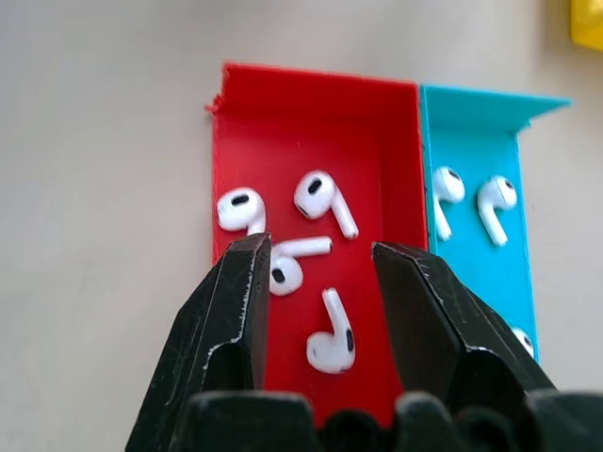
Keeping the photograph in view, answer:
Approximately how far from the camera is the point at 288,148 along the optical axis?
0.159 metres

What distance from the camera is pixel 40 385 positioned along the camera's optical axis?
4.99 inches

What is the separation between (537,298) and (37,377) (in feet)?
0.713

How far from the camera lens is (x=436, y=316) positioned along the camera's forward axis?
0.067 metres

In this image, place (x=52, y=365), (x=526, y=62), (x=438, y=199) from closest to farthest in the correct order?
(x=52, y=365), (x=438, y=199), (x=526, y=62)

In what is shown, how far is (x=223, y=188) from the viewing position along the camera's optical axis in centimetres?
15.0

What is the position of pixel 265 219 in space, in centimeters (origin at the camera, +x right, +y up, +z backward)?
(-1.4, 0.2, -14.9)

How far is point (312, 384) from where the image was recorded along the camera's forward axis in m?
0.147

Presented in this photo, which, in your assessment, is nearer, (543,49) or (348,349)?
(348,349)

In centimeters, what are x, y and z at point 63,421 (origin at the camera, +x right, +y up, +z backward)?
(-8.2, -6.8, -12.7)

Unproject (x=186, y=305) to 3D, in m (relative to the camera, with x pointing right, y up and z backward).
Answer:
(-0.021, -0.015, -0.068)

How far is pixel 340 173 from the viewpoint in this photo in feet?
0.537

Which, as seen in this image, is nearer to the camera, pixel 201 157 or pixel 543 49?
pixel 201 157

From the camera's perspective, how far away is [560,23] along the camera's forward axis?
0.688 feet

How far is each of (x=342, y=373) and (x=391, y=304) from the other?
0.238 ft

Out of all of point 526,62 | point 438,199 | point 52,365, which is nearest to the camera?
point 52,365

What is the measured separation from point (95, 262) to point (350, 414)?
0.383 ft

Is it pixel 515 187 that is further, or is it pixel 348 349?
pixel 515 187

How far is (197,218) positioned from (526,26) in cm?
20.4

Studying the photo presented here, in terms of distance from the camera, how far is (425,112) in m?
0.146

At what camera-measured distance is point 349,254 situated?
0.160 m

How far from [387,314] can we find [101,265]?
0.345 feet

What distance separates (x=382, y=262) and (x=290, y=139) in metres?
0.078
